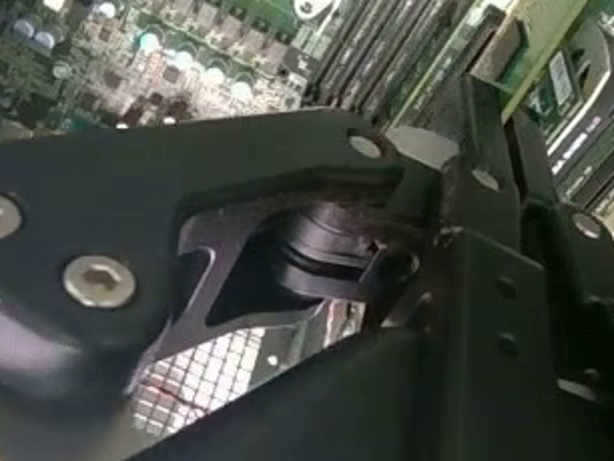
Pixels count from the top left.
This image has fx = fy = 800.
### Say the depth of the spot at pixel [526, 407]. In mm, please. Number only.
75

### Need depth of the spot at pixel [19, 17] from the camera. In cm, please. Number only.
34.1

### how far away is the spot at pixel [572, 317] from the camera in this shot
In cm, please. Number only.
10.5

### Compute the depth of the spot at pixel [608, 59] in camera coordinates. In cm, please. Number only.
24.8

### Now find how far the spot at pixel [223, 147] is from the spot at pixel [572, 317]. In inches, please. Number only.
2.0

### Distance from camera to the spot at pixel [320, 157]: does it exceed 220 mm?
No

